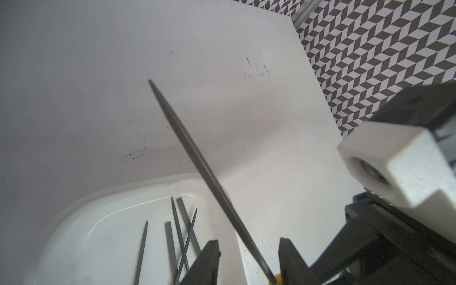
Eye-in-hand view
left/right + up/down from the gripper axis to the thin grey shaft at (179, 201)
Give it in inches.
The alignment correction needed for the thin grey shaft at (179, 201) in the tool frame is 3.4 inches to the left and 3.5 inches down.
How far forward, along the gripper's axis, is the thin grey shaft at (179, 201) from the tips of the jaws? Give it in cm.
The thin grey shaft at (179, 201) is 12.1 centimetres ahead.
